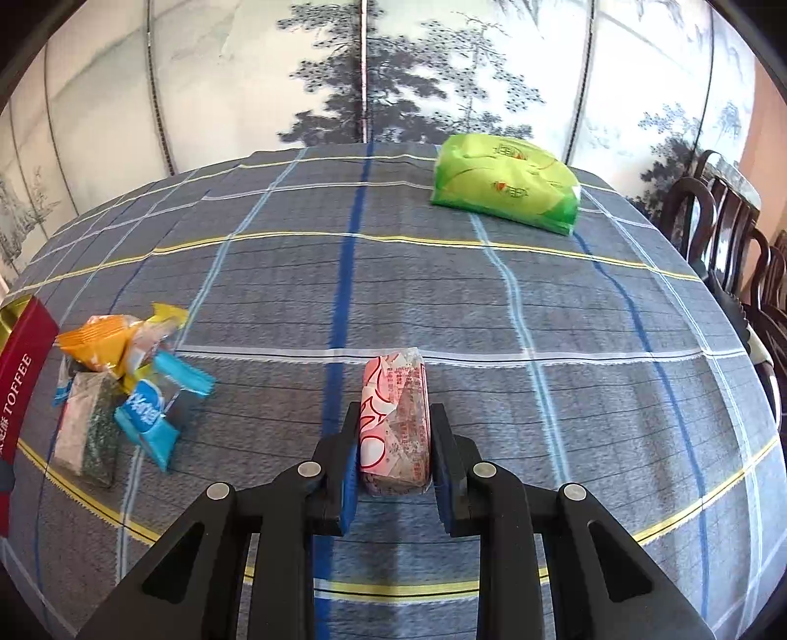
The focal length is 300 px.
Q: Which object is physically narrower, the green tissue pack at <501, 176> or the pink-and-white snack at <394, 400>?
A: the pink-and-white snack
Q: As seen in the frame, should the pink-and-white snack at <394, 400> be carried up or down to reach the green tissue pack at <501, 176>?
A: up
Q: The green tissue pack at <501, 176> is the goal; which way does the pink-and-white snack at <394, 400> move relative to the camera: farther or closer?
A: farther
